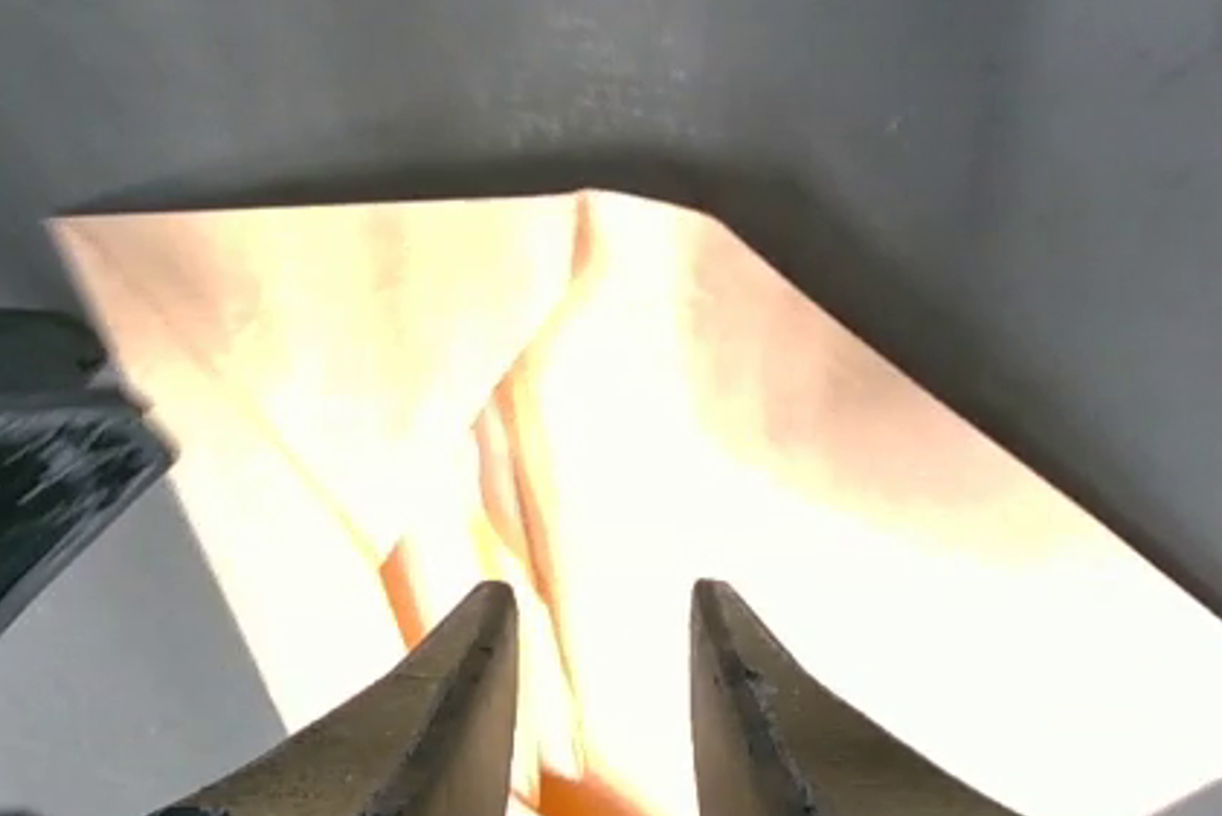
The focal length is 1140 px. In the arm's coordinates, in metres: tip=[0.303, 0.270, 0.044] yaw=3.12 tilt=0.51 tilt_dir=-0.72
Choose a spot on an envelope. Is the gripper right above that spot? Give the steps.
Envelope: at (576, 399)
Spot straight below the gripper: (689, 477)
Offset right in the picture: about -0.018 m
Offset up in the picture: about 0.010 m
Picture right, in the arm's axes = (cos(yaw), sin(yaw)) = (cos(3.12), sin(3.12)) = (-1.000, 0.022)
Picture up, in the arm's axes = (-sin(yaw), cos(yaw)) = (-0.022, -1.000)
Move = offset right * picture right + offset up * picture up = -0.018 * (-1.000, 0.022) + 0.010 * (-0.022, -1.000) = (0.018, -0.010) m
New position = tip + move = (0.303, 0.270) + (0.018, -0.010) = (0.321, 0.260) m
Distance to move = sqrt(0.018^2 + (-0.010)^2) = 0.021 m
Lined up (within 0.02 m)? 0.021 >= 0.02, so no
